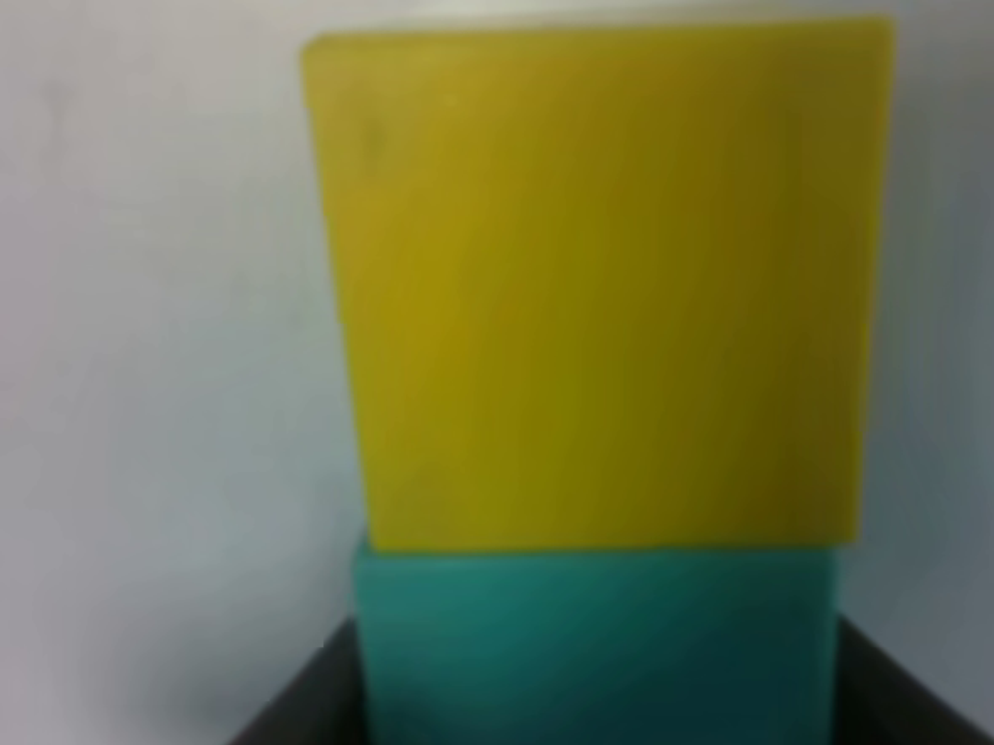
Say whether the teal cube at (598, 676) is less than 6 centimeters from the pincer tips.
Yes.

